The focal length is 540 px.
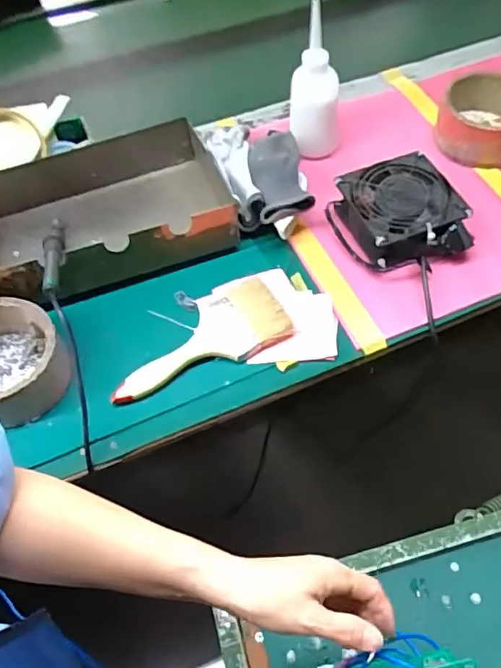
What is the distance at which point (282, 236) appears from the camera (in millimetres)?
651

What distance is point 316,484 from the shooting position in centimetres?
111.5

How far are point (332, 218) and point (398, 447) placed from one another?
1.917 ft

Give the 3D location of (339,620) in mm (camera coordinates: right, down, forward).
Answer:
(54, 175, 305)

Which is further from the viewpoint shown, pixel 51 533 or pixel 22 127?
pixel 22 127

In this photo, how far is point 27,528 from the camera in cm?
34.7

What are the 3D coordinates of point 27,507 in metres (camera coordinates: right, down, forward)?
(-0.143, 0.113, 0.350)

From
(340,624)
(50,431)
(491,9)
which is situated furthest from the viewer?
(491,9)

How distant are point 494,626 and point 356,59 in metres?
0.993

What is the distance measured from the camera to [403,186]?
2.137 feet

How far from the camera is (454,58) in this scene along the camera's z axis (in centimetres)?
87.3

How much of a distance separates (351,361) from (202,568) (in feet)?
1.016

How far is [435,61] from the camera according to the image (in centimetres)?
89.2

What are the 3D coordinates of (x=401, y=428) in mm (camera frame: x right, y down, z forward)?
(313, 198, 1076)

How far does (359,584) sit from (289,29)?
0.880 meters

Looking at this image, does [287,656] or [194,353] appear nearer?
[287,656]

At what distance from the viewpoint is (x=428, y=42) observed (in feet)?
3.238

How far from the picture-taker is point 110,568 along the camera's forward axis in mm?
345

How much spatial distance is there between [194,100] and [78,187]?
33.4 centimetres

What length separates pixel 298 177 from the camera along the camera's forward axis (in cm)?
65.9

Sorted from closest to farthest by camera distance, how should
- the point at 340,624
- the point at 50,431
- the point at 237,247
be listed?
1. the point at 340,624
2. the point at 50,431
3. the point at 237,247

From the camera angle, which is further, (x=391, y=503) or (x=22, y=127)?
(x=391, y=503)

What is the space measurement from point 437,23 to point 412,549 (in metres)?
0.866
